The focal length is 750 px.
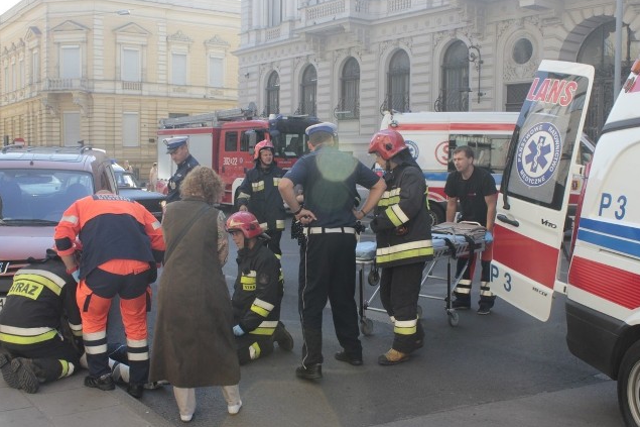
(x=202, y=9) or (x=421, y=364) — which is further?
(x=202, y=9)

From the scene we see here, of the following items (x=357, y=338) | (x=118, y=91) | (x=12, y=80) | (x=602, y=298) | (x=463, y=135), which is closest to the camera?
(x=602, y=298)

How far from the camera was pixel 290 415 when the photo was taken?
512 centimetres

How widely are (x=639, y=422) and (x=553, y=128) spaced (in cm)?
224

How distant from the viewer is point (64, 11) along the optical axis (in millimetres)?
53149

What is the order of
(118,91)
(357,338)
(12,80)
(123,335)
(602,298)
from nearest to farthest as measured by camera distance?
(602,298) → (357,338) → (123,335) → (118,91) → (12,80)

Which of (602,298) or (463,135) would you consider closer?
(602,298)

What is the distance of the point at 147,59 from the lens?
53733 millimetres

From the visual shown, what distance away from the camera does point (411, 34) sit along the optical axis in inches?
1154

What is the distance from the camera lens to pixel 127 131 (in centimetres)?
5338

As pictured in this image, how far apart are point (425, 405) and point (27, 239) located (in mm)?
3740

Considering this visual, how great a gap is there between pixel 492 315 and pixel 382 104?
75.7 ft

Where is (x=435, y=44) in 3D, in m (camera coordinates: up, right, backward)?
(6.32, 4.36, -28.36)

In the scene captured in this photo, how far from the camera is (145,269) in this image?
5379 millimetres

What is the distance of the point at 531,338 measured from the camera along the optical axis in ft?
24.1

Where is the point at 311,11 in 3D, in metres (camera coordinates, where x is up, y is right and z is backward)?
(8.66, -0.35, -32.46)

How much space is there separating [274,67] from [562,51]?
1633 centimetres

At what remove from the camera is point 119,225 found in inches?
208

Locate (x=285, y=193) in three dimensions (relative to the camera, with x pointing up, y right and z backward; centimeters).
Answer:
(16, -27, -584)

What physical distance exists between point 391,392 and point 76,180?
4.06 m

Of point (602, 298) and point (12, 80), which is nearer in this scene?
point (602, 298)

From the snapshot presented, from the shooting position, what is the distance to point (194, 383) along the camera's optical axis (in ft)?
15.8

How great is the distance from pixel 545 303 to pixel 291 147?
1771 centimetres
